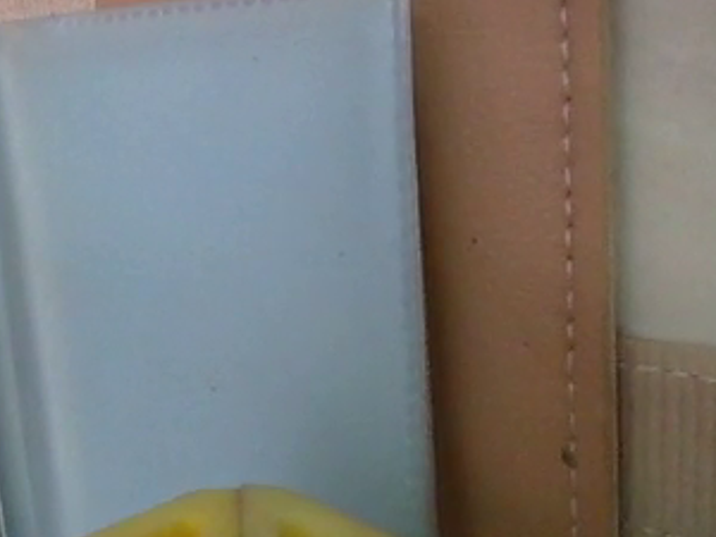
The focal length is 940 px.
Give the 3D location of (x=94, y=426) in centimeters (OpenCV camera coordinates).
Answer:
(-3.4, 2.0, 11.9)

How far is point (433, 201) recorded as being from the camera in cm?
9.6

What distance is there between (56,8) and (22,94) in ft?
0.040

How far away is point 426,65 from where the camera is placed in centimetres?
9.3

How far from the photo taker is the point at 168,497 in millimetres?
116

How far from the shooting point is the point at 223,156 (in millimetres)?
101

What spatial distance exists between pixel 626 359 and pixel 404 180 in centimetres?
2.7

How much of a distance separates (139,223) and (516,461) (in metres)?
0.049

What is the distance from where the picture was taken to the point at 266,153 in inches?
3.86

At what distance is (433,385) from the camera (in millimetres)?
101

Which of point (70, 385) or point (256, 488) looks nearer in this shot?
point (256, 488)

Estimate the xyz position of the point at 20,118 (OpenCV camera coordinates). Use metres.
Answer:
(-0.043, -0.019, 0.114)

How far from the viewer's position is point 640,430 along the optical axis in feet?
0.316

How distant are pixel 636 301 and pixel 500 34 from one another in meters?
0.029

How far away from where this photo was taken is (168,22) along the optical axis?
0.102 metres

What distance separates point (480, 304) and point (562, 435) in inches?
0.58

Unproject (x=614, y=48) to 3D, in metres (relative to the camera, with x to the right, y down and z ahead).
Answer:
(0.024, -0.021, 0.091)

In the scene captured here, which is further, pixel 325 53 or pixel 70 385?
pixel 70 385

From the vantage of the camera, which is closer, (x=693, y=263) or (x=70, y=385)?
(x=693, y=263)

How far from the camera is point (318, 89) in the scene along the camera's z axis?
0.308 ft

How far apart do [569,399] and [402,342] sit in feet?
0.055
